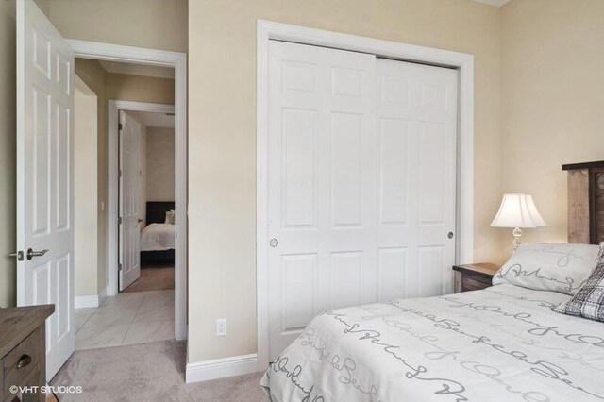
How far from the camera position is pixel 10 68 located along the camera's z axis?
6.61 feet

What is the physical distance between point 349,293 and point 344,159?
102cm

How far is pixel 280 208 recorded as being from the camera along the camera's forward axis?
2428 mm

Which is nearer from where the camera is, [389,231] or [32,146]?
[32,146]

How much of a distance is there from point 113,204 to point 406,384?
4116mm

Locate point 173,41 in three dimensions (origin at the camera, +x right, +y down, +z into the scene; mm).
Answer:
(-1029, -1270, 2756)

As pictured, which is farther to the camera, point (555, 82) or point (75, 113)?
point (75, 113)

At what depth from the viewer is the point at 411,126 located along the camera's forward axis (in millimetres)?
2775

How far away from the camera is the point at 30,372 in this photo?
4.19ft

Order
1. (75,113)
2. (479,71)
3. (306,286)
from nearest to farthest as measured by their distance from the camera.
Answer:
(306,286) → (479,71) → (75,113)

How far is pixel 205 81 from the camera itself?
7.30 ft

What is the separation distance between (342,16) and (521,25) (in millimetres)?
1536

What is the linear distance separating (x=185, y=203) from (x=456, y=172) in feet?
7.43

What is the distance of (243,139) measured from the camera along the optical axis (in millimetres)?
2309

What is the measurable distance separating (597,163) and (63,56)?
3596mm

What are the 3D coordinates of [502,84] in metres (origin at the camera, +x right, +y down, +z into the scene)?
(1.74, -1.01, 2.99)

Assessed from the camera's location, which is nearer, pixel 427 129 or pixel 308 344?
pixel 308 344

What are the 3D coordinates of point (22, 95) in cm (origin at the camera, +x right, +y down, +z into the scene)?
(-148, -56, 183)

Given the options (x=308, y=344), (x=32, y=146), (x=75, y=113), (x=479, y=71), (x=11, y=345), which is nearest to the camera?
(x=11, y=345)

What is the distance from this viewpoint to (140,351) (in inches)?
106

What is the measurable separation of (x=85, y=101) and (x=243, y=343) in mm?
3221

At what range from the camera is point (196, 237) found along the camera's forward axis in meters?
2.22

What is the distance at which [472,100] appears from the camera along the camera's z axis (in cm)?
289
